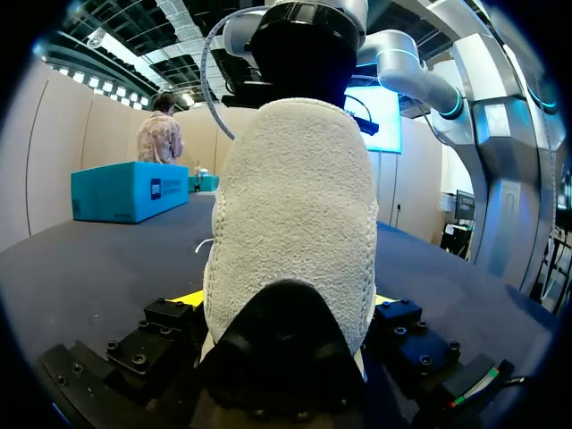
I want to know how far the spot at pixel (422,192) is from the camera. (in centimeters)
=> That's 209.5 cm.
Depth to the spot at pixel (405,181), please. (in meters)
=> It's about 2.095 m away.
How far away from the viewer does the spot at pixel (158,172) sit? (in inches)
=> That's 16.6 in.
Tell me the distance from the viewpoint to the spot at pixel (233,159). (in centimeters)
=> 6.2 cm or so.
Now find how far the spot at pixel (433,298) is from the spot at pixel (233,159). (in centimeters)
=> It comes to 21.4 cm.
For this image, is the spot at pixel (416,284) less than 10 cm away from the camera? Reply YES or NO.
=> NO
